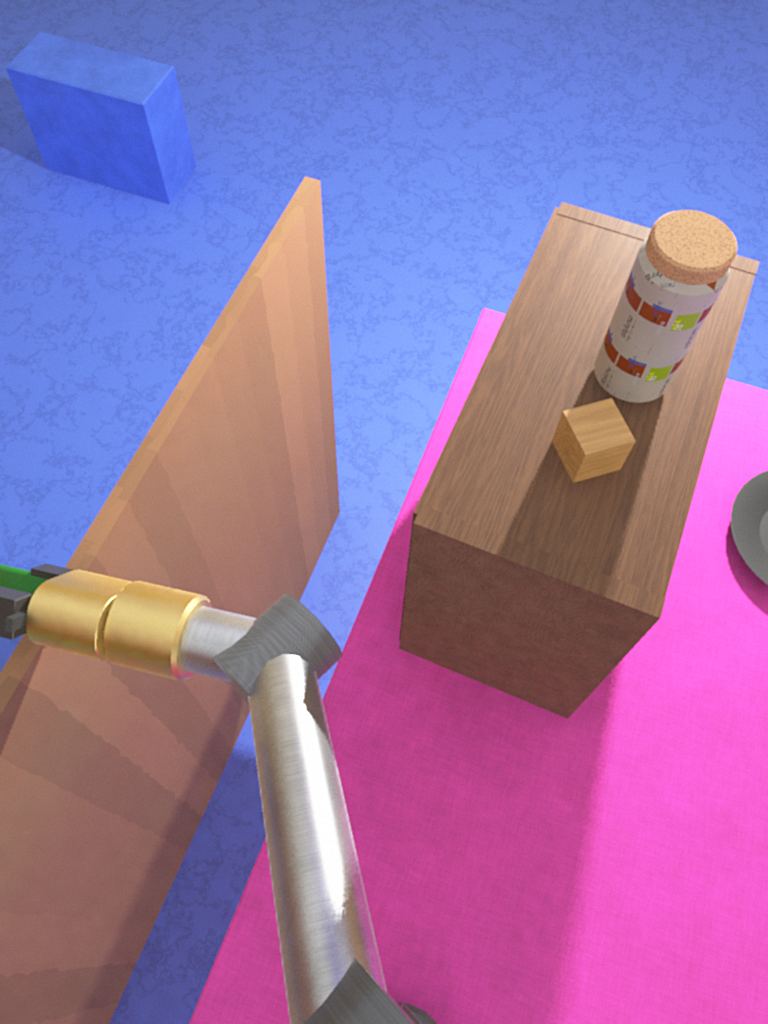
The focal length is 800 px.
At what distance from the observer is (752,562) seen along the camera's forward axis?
2.850 ft

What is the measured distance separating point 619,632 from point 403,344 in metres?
1.473

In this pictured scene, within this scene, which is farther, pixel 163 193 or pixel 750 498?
pixel 163 193

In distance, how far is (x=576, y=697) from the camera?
741mm

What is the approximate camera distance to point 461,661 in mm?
787

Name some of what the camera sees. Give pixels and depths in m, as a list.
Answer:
- jar (664,303): 0.535 m

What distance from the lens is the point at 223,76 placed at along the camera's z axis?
2.449 meters

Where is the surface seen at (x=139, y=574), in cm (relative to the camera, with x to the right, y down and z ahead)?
(-25.9, 6.6, 84.9)

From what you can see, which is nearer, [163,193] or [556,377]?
[556,377]

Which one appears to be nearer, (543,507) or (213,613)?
(543,507)

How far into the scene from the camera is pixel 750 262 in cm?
70.9

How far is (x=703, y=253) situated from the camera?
1.686 ft

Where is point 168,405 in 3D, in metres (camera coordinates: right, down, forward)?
(-0.221, -0.109, 0.823)

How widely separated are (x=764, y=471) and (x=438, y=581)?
48.9cm

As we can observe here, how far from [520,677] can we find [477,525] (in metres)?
0.237

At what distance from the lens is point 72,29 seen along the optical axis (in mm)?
2544

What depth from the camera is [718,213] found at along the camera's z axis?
2.212 m

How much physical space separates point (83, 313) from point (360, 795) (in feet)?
5.328
